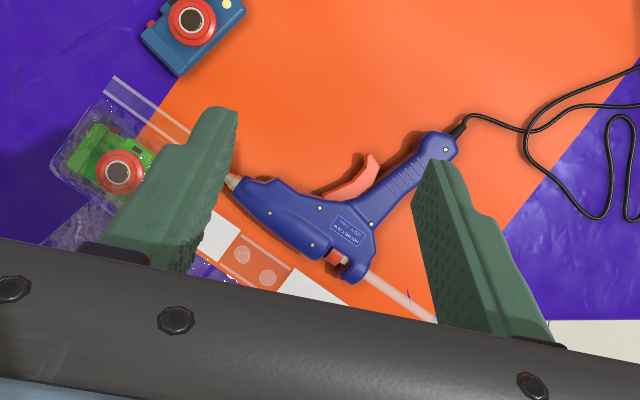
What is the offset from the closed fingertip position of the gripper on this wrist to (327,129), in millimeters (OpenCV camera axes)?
(2, -34, 154)

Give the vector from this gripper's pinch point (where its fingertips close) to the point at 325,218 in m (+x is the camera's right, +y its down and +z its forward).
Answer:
(0.000, 0.025, 0.137)

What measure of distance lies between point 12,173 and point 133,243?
26.9 cm

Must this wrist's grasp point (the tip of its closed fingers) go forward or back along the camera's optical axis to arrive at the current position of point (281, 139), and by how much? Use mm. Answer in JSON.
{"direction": "forward", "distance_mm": 152}

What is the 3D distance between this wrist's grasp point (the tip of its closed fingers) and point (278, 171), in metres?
0.158

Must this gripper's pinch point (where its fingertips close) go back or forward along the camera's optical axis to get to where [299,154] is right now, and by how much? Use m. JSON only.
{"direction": "forward", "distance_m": 0.155}

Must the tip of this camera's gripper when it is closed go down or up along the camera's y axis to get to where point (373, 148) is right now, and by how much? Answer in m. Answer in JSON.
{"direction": "up", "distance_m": 0.022}

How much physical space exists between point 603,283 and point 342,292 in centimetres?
19.8

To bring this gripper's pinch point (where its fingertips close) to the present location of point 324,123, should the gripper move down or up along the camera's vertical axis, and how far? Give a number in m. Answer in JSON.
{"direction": "up", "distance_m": 0.038}

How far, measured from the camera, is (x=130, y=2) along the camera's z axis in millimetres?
285

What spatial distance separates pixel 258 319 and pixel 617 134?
1.145 ft

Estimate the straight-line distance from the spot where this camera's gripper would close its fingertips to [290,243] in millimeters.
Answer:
149

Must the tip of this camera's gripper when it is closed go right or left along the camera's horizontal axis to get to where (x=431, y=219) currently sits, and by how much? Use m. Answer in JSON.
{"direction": "right", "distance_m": 0.031}

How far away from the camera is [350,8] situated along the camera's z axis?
0.971ft

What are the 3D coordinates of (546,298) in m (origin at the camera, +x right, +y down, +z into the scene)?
(0.170, 0.074, 0.337)

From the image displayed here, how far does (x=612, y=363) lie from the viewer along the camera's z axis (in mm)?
72

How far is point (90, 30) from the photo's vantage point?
286 mm

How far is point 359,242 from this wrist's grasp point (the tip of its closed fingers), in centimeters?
14.9

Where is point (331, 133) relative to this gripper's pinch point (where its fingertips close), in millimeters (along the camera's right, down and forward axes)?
(5, -32, 154)

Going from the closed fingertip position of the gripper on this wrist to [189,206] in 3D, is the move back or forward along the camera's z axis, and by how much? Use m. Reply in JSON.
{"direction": "back", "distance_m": 0.054}
